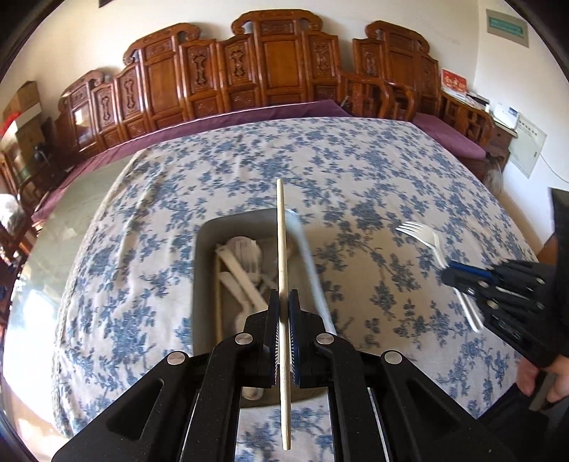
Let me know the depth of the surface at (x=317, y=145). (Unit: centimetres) Approximately 47.6 centimetres
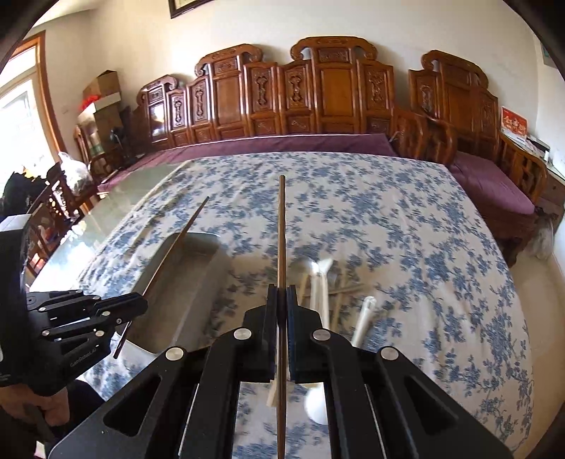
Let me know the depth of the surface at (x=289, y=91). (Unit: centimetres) Approximately 109.7 centimetres
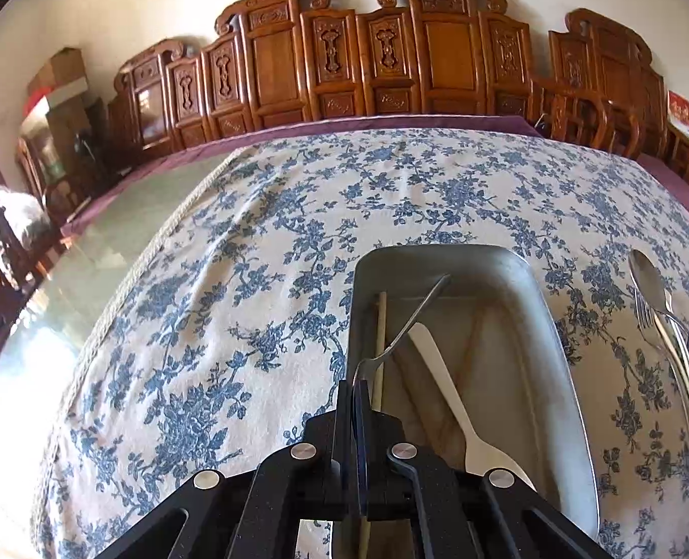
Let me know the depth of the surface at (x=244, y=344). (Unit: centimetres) Approximately 23.4 centimetres
